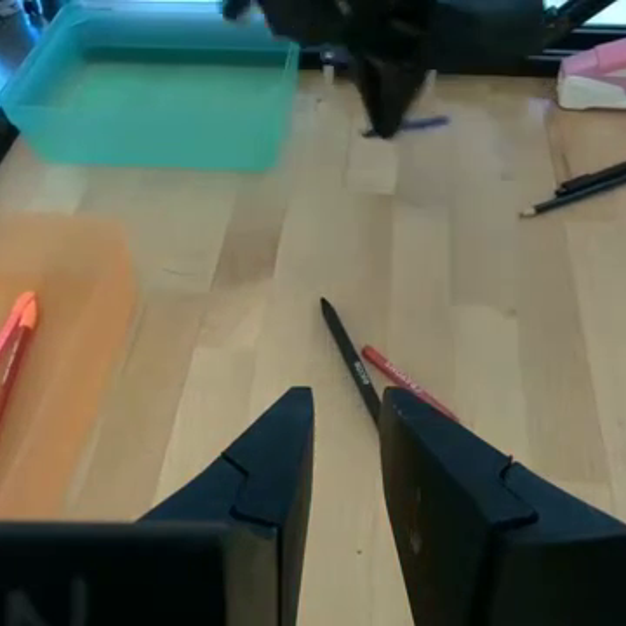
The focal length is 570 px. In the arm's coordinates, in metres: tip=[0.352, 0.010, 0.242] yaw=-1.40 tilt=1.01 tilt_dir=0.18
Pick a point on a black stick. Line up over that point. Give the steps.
Black stick: at (348, 362)
Going straight down, the gripper lands: below the image
Error right in the image: about 0.019 m
Error up in the image: about 0.169 m
Image right, in the arm's axes = (cos(yaw), sin(yaw)) = (cos(-1.40), sin(-1.40)) = (0.170, -0.985)
Image up, in the arm's axes = (-sin(yaw), cos(yaw)) = (0.985, 0.170)
Move = error right * image right + error up * image up = 0.019 * (0.170, -0.985) + 0.169 * (0.985, 0.170) = (0.170, 0.010) m
Target = tip + move = (0.352, 0.010) + (0.170, 0.010) = (0.522, 0.020) m
Length of the move = sqrt(0.170^2 + 0.010^2) = 0.170 m
Lined up already (within 0.02 m)? 0.170 >= 0.02, so no
